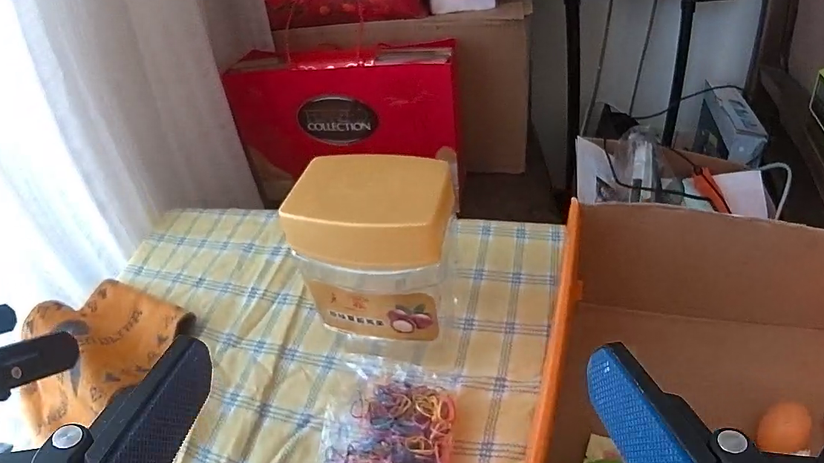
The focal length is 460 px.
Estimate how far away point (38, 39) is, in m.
0.285
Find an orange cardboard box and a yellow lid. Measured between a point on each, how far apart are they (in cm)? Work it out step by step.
Orange cardboard box: at (739, 313), depth ≈ 26.5 cm
Yellow lid: at (355, 209), depth ≈ 23.3 cm
Gap in the image plane ≈ 28.4 cm
Depth gap = 26.5 - 23.3 = 3.2 cm
Distance = √(gap in the image plane² + depth gap²) = √(28.4² + 3.2²) = 28.6 cm
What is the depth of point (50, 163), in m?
0.352
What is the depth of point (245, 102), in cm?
62.7
